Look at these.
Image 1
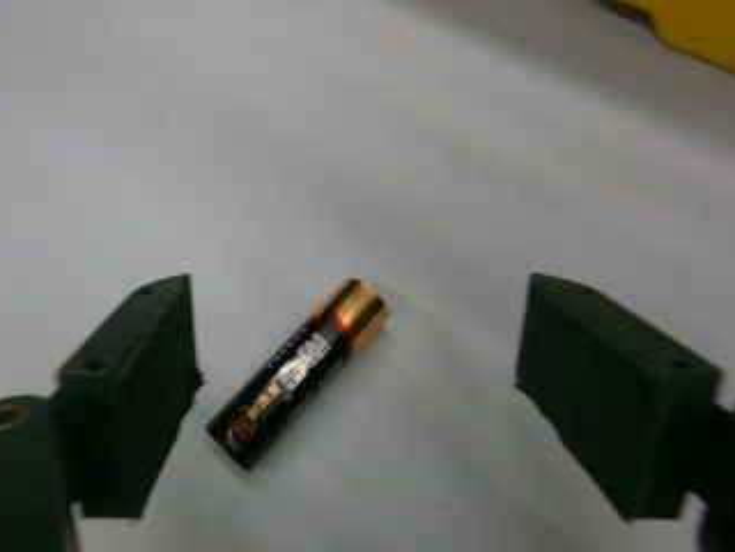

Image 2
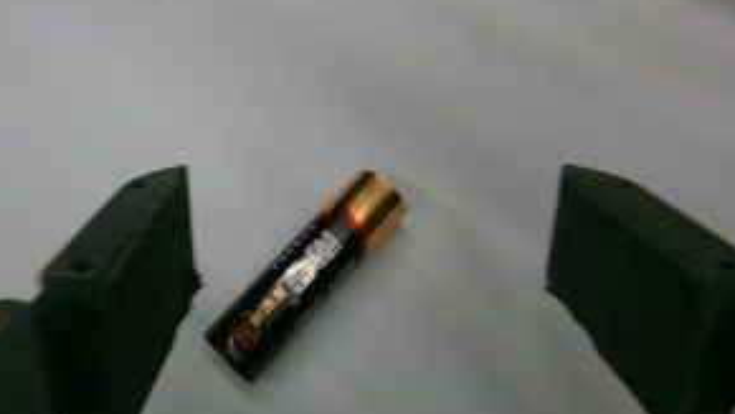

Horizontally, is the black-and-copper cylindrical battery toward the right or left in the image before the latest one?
left
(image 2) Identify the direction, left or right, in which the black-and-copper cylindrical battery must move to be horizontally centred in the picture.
right
